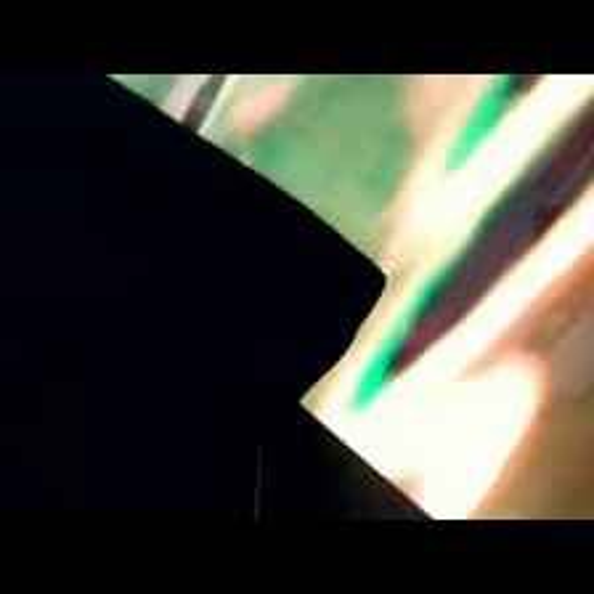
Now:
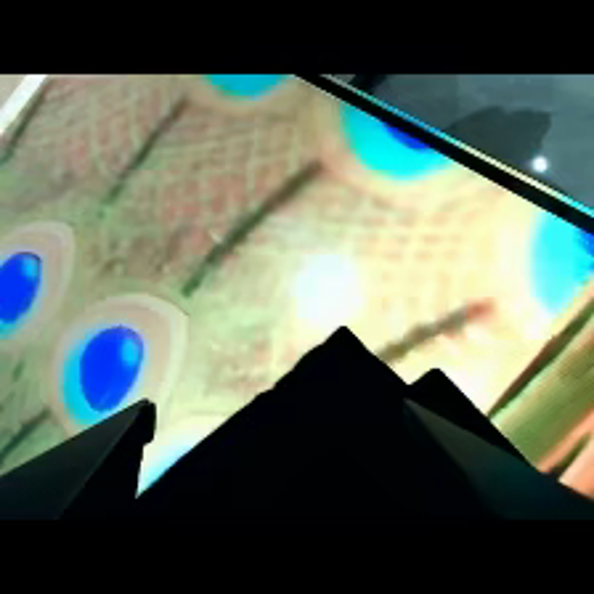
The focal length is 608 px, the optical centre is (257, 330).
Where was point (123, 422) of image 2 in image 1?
on the gripper
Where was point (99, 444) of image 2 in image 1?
on the gripper
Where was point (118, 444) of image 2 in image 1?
on the gripper
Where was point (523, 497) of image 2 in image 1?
on the gripper
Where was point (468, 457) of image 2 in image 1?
on the gripper
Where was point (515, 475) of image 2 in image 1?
on the gripper
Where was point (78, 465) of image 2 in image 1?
on the gripper
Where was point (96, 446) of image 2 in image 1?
on the gripper
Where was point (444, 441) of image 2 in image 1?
on the gripper
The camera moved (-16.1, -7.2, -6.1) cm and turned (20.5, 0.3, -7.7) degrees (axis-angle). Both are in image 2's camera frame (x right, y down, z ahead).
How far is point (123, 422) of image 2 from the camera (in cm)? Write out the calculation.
Match in image 1: it moves with the camera, so can't triangulate
Depth by eye ≈ 14.8 cm
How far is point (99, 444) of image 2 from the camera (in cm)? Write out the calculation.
Match in image 1: it moves with the camera, so can't triangulate
Depth by eye ≈ 13.6 cm
